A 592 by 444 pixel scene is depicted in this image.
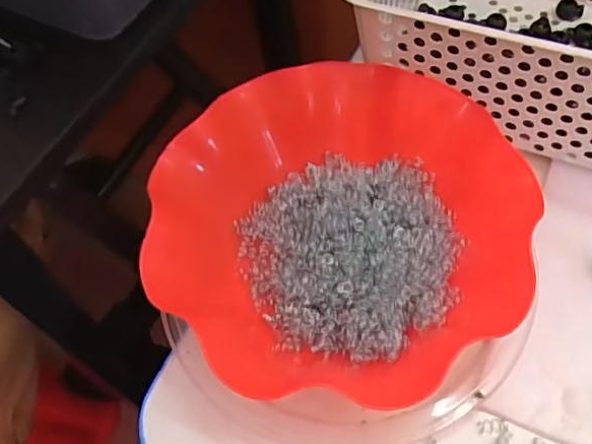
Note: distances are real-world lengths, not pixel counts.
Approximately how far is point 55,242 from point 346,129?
0.343 meters

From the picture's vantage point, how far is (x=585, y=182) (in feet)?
1.321

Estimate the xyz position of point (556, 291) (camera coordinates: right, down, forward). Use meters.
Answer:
(0.167, 0.044, 0.363)

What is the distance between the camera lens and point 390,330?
33.5 cm

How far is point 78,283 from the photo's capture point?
631mm

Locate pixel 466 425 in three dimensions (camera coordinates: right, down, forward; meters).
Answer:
(0.098, 0.117, 0.331)

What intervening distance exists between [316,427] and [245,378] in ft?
0.251

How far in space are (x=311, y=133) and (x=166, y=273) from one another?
14.9 centimetres

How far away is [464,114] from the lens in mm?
374

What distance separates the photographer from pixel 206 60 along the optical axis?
22.87 inches

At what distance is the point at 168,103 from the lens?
56.7cm

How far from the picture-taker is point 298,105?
409 millimetres

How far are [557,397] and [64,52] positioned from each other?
36.5 cm

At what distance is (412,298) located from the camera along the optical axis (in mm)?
346

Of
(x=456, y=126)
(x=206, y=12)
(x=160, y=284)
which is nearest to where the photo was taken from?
(x=160, y=284)

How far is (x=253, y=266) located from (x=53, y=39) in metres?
0.188

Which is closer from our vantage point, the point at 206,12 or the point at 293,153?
the point at 293,153

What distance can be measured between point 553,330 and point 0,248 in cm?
32.5

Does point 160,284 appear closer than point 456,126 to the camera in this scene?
Yes

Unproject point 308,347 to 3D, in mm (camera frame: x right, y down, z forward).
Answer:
(8, 75, 351)

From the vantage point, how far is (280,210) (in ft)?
1.313

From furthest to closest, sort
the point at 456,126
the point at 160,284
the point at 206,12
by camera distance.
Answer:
1. the point at 206,12
2. the point at 456,126
3. the point at 160,284

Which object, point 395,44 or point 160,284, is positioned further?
point 395,44
